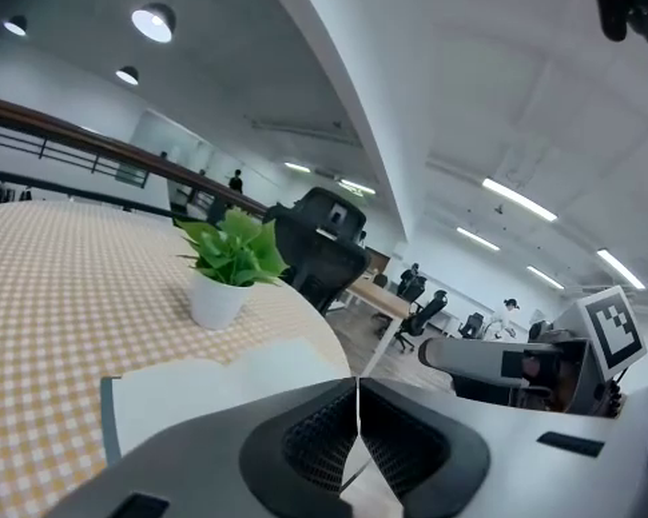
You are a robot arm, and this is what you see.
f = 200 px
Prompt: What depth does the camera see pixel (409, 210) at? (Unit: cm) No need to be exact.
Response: 439 centimeters

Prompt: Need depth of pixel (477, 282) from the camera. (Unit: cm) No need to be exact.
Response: 455 centimeters

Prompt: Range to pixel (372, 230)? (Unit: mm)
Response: 5676 millimeters

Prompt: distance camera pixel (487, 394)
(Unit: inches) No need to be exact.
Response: 4 inches

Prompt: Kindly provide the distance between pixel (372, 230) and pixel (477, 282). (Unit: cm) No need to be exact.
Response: 337 centimeters

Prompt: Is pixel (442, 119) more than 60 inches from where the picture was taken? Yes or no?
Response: yes

